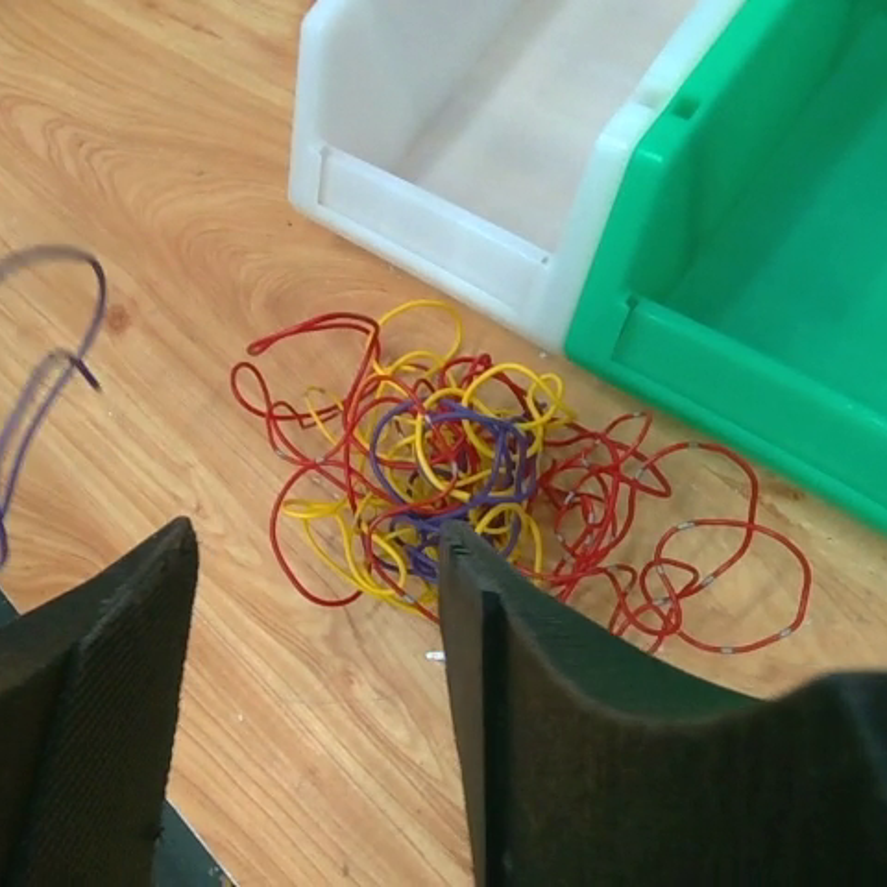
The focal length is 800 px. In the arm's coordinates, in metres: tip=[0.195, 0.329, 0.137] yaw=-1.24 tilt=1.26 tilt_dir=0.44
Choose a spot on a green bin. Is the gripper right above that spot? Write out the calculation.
Green bin: at (862, 294)
Spot straight below the gripper: (457, 631)
Gap right in the picture ≈ 0.135 m
Gap up in the picture ≈ 0.095 m
Picture right, in the arm's axes = (cos(yaw), sin(yaw)) = (cos(-1.24), sin(-1.24)) = (0.325, -0.946)
Picture up, in the arm's axes = (-sin(yaw), cos(yaw)) = (0.946, 0.325)
Move = gap right * picture right + gap up * picture up = 0.135 * (0.325, -0.946) + 0.095 * (0.946, 0.325) = (0.134, -0.097) m
Goal = tip + move = (0.195, 0.329) + (0.134, -0.097) = (0.329, 0.232) m
Length of the move = sqrt(0.134^2 + (-0.097)^2) = 0.165 m
Lined up (within 0.02 m)? 0.165 >= 0.02, so no
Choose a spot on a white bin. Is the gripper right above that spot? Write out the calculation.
White bin: at (481, 102)
Spot straight below the gripper: (457, 631)
Gap right in the picture ≈ 0.023 m
Gap up in the picture ≈ 0.206 m
Picture right, in the arm's axes = (cos(yaw), sin(yaw)) = (cos(-1.24), sin(-1.24)) = (0.325, -0.946)
Picture up, in the arm's axes = (-sin(yaw), cos(yaw)) = (0.946, 0.325)
Move = gap right * picture right + gap up * picture up = 0.023 * (0.325, -0.946) + 0.206 * (0.946, 0.325) = (0.202, 0.045) m
Goal = tip + move = (0.195, 0.329) + (0.202, 0.045) = (0.397, 0.374) m
Length of the move = sqrt(0.202^2 + 0.045^2) = 0.207 m
Lined up (within 0.02 m)? 0.207 >= 0.02, so no
